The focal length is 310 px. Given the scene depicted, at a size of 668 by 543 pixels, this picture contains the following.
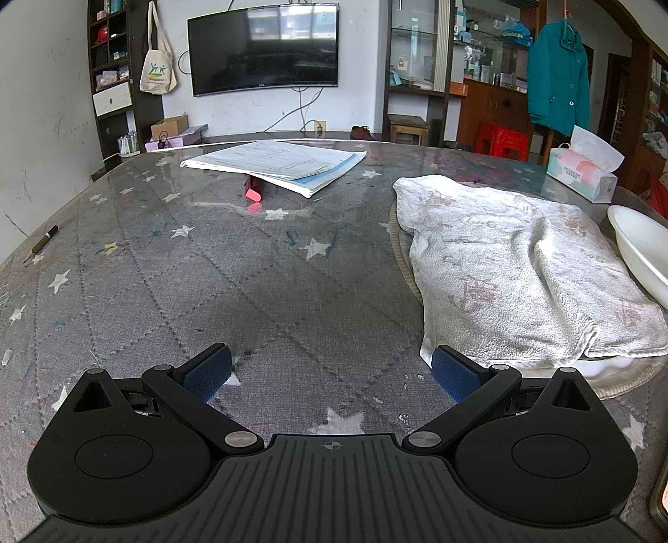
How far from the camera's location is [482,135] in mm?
2007

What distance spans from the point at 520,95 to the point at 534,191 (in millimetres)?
2267

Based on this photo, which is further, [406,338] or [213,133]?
[213,133]

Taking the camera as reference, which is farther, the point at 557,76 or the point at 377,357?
the point at 557,76

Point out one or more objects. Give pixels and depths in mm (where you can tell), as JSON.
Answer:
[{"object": "white bowl", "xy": [641, 250]}, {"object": "white towel", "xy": [509, 267], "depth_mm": 236}, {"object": "worktop", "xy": [234, 284], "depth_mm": 212}, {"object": "tissue box", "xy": [583, 177], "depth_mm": 386}]

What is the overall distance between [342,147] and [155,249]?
35.4cm

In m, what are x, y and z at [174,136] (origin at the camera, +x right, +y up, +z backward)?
(-1.123, 0.969, -1.851)

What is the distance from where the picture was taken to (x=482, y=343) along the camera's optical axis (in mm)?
170

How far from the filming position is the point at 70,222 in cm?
30.1

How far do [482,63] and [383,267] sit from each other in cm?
258.0

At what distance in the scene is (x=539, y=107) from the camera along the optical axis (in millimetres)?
1221

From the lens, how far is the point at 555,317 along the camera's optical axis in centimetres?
18.7

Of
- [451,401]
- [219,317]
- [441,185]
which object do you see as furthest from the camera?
[441,185]

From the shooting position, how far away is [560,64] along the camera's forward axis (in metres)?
1.095

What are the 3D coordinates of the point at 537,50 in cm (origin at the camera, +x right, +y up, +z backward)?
(109.5, 119.2, -106.6)

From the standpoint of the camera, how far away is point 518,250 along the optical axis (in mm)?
254

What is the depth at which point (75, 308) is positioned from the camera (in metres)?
0.183

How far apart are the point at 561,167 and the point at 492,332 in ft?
1.520
